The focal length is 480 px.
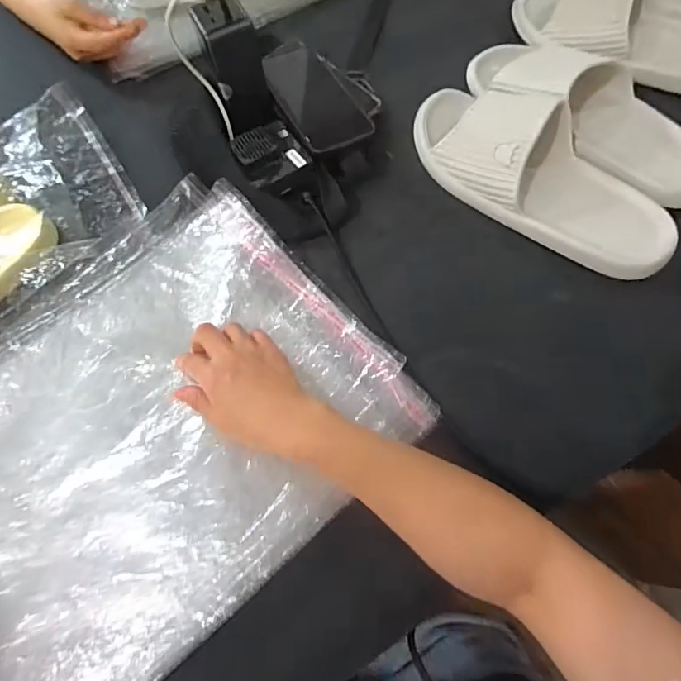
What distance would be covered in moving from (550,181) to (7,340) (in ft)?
1.826

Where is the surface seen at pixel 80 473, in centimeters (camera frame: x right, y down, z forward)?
(-22.3, 11.2, 41.0)

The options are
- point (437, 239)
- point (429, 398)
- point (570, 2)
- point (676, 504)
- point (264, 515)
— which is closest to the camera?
point (264, 515)

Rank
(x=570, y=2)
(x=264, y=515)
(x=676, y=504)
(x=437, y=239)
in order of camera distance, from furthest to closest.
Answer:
(x=676, y=504) > (x=570, y=2) > (x=437, y=239) > (x=264, y=515)

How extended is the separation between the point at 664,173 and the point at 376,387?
367 millimetres

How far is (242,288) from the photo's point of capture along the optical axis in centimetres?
45.6

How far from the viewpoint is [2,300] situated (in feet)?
1.538

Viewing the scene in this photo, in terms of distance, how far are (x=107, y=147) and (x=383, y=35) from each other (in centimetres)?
37.7

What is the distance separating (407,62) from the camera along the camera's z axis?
1.893 feet

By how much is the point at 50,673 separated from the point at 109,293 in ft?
1.007

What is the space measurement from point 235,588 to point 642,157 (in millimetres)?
552

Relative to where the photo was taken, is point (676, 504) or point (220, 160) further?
point (676, 504)

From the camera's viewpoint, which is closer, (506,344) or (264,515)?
(264,515)

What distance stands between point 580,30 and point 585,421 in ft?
1.421

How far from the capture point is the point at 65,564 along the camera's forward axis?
1.258 ft

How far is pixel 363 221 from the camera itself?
0.498 meters

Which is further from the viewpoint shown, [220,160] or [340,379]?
[220,160]

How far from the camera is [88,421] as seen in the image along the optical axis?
1.402 ft

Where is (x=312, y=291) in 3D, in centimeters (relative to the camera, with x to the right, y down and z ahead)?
(-2.7, -4.8, 45.3)

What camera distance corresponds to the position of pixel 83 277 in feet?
1.522

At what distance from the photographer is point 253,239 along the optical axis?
45.2cm

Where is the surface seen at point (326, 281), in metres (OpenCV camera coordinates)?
(-0.015, -0.058, 0.457)

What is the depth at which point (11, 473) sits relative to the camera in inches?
16.36
